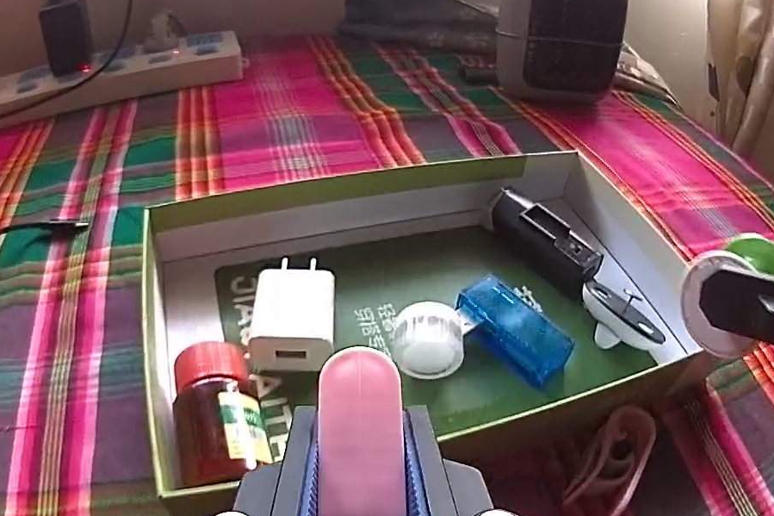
> Width across the white charger, please. Reply in plain English.
The real width of the white charger is roughly 1.3 inches.
> Find the distance between the shallow green-rimmed box @ (195, 246) and the camera. Reply in plain English.
From the look of it, the shallow green-rimmed box @ (195, 246) is 10.0 inches from the camera.
